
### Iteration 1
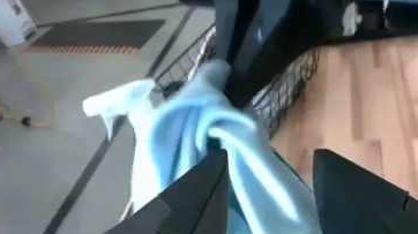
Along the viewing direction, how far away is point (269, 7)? It's about 7.0 inches away.

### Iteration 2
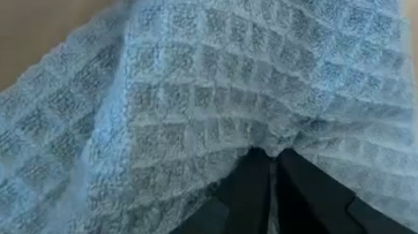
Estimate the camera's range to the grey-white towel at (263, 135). It's roughly 4.0 inches from the lens.
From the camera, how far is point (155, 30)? About 3.3 inches from the camera.
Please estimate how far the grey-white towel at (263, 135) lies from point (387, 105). About 1.7 inches apart.
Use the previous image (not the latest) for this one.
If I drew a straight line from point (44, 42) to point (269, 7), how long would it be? About 150.8 inches, straight-line.
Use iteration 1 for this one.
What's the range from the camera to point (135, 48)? I'd say 116.7 inches.
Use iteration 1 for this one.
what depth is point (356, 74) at Roughly 27.1 inches from the viewpoint.
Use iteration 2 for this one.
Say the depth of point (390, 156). 4.5 inches from the camera.
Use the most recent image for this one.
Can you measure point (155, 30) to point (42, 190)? About 1.7 inches, straight-line.
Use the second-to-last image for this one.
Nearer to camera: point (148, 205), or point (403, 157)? The nearer one is point (148, 205).
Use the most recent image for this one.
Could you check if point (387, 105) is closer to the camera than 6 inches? Yep
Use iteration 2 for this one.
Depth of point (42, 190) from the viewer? Around 3.4 inches.
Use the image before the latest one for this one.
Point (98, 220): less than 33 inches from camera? Nope
